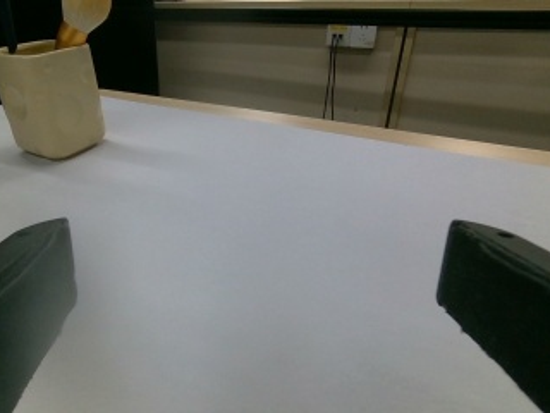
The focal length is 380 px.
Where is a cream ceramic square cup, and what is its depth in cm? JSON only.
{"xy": [45, 83], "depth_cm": 35.8}
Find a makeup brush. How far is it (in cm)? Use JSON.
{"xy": [81, 21], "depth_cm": 36.5}
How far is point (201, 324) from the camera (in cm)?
20.7
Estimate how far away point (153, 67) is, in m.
1.386
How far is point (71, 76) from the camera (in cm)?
37.5
